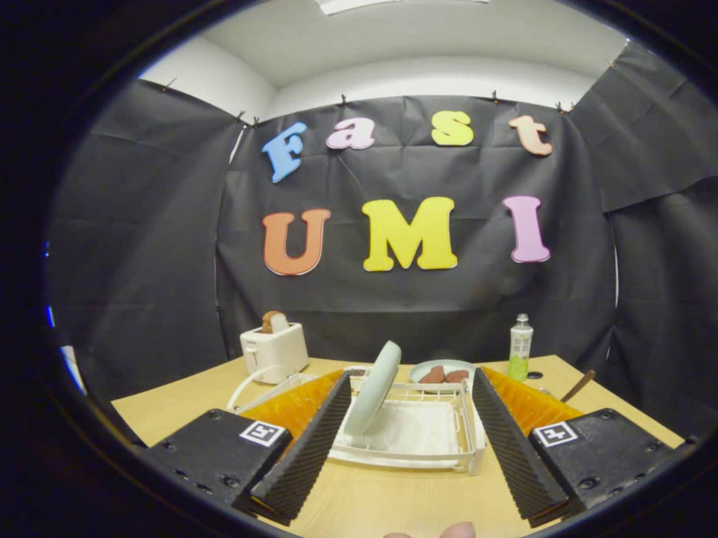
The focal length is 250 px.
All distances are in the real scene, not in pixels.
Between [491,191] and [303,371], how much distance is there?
1043mm

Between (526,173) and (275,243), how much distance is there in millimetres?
1142

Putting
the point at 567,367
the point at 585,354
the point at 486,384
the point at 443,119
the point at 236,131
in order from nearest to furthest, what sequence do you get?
the point at 486,384
the point at 567,367
the point at 585,354
the point at 443,119
the point at 236,131

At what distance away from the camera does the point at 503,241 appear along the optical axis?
811 mm

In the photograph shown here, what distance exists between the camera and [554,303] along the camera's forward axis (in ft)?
2.39

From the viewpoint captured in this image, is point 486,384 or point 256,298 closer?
point 486,384

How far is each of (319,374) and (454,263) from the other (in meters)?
0.65

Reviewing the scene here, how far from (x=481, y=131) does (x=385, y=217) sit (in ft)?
2.24

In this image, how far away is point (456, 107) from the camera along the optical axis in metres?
0.92

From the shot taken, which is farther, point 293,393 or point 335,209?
point 335,209

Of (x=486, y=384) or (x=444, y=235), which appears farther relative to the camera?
(x=444, y=235)

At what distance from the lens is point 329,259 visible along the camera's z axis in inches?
38.65

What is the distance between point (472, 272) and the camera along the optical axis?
2.739ft

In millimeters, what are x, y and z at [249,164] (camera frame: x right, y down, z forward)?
(-600, -604, 1081)

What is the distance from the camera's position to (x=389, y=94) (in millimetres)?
1016

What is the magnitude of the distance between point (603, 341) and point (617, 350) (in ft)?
0.29

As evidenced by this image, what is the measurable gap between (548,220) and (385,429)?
99.9 cm

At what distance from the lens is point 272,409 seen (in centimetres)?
9.3

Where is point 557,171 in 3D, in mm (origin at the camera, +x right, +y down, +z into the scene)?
(843, -523, 747)

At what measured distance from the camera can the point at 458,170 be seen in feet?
2.95

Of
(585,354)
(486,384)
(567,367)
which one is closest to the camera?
(486,384)

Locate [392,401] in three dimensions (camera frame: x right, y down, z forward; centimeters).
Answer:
(5.4, 32.2, 45.4)

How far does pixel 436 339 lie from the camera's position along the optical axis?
0.84 metres
